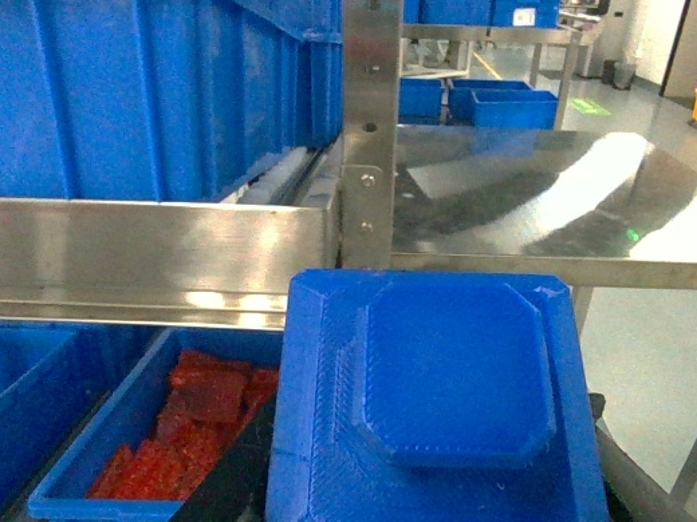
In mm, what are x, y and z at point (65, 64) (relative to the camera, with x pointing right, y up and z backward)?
(-184, 128, -368)

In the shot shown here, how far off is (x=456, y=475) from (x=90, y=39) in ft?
1.263

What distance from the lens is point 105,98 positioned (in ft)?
1.226

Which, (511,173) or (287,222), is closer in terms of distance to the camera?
(287,222)

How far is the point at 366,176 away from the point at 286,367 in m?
0.456

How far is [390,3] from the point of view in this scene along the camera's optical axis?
0.449m

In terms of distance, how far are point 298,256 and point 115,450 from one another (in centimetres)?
59.8

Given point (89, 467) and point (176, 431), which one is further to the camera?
point (176, 431)

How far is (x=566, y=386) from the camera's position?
0.216 feet

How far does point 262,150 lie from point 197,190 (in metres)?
0.198

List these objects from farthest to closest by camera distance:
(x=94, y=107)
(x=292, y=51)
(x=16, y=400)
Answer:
(x=16, y=400) > (x=292, y=51) > (x=94, y=107)

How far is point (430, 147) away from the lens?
3.390 ft

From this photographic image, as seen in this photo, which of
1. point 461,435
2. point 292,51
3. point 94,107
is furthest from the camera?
point 292,51

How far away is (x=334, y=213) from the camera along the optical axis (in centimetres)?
44.9

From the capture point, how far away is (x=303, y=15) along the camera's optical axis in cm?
76.8

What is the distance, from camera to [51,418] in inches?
38.32

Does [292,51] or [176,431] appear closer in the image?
[292,51]

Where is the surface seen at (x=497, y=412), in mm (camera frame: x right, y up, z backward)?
(17, -18, -62)

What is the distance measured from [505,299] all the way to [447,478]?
0.025m

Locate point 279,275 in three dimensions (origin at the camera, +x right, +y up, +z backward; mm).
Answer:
(-51, -11, -405)

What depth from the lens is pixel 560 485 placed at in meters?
0.060

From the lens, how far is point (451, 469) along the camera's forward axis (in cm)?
6.1

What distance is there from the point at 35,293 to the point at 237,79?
0.238 metres
